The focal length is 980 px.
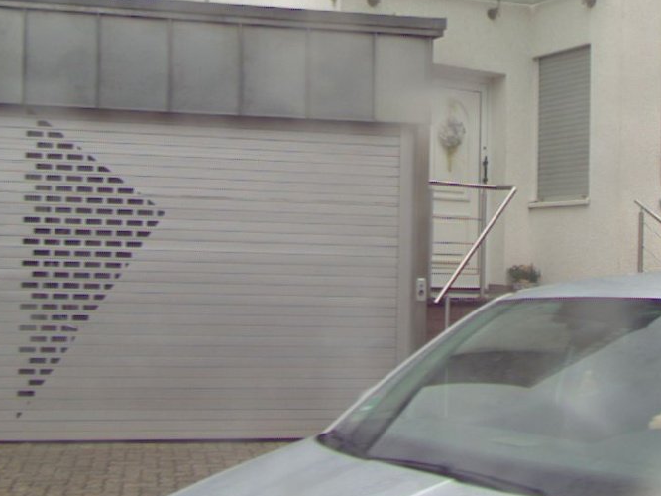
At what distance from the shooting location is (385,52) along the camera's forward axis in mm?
7627

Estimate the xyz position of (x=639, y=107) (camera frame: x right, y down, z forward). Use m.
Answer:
(2.93, -1.28, 9.21)

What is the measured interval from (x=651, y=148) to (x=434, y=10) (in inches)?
96.0

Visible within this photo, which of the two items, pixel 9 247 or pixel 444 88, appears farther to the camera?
pixel 444 88

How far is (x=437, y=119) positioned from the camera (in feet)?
31.9

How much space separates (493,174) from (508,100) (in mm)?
743

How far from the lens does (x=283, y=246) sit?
7.62 meters

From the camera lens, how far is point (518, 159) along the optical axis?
1002 centimetres

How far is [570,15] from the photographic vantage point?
9.53 meters

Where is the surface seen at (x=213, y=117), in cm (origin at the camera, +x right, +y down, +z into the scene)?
(-90, -97, 749)

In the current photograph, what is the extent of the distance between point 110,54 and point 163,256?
4.93 ft

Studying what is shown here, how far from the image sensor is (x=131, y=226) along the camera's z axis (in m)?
7.38

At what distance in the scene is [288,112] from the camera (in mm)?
7648

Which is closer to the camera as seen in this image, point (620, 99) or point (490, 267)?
point (620, 99)

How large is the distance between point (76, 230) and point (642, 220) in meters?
5.22

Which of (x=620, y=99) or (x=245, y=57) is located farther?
(x=620, y=99)

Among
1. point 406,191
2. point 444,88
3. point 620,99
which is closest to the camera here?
point 406,191

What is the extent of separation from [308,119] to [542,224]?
3.26 meters

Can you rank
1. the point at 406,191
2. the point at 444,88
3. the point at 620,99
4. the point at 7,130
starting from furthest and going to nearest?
1. the point at 444,88
2. the point at 620,99
3. the point at 406,191
4. the point at 7,130

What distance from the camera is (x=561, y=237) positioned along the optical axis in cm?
958

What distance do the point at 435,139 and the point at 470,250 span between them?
3.79ft

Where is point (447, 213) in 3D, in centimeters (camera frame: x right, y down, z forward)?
(118, -33, 984)

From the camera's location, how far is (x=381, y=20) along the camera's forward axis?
7.62 metres
